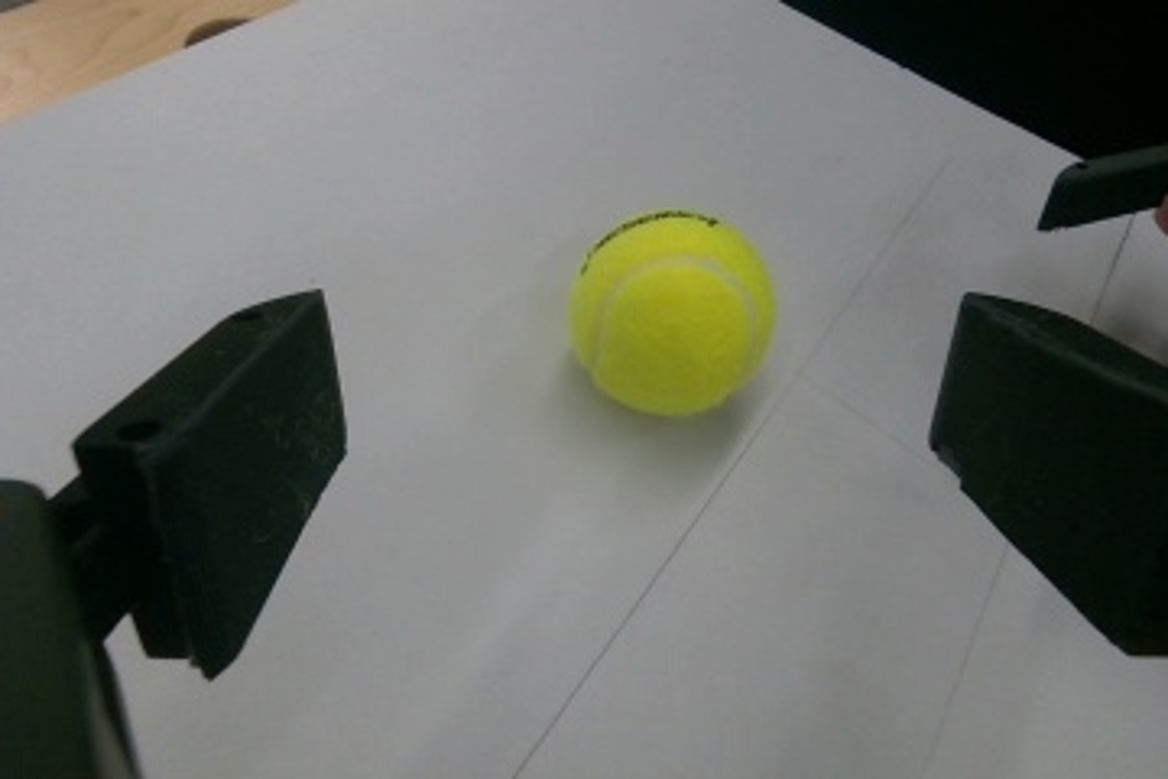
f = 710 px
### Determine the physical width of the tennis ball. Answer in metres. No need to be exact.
That'd be about 0.06 m.

